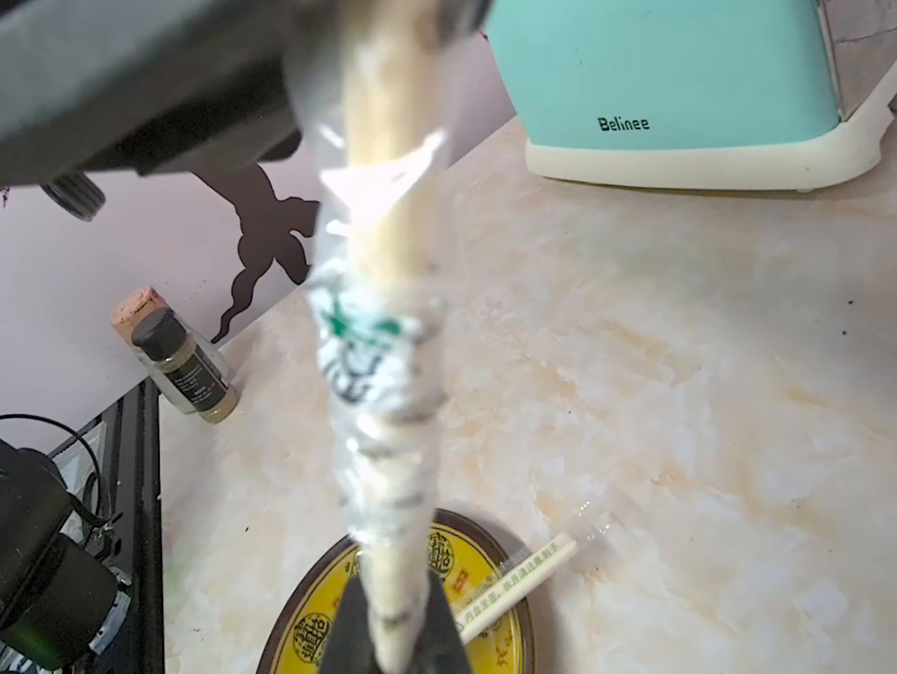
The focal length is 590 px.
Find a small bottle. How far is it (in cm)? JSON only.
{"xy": [161, 334], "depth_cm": 50.8}
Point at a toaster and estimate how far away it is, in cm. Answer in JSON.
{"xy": [723, 9], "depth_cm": 33.2}
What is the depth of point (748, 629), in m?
0.23
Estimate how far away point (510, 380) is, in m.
0.40
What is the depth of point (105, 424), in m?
0.66
